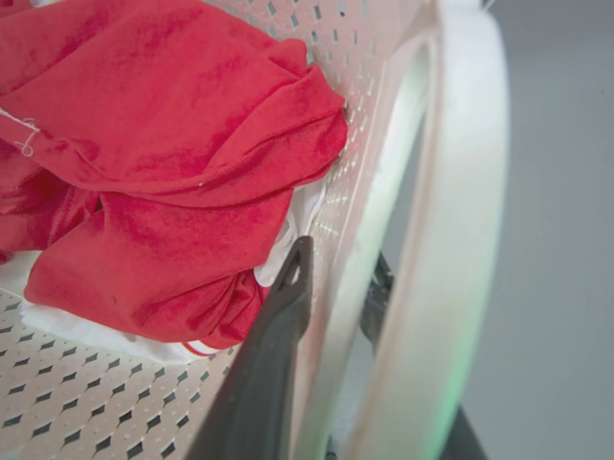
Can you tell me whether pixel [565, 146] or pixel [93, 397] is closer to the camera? pixel [93, 397]
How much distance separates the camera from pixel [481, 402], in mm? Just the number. 381
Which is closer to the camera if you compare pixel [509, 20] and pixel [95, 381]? pixel [95, 381]
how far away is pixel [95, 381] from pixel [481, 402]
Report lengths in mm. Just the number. 411
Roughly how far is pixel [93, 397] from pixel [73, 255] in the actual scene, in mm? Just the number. 80
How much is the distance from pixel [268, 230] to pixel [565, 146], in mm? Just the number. 484
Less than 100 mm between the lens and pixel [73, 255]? no
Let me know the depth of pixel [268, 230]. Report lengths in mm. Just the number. 203
